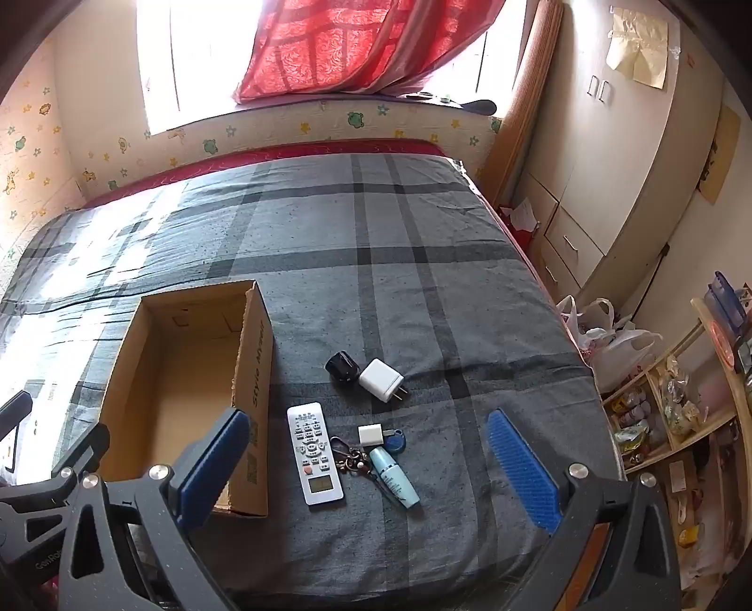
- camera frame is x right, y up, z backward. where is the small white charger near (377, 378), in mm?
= (9, -71, -393)
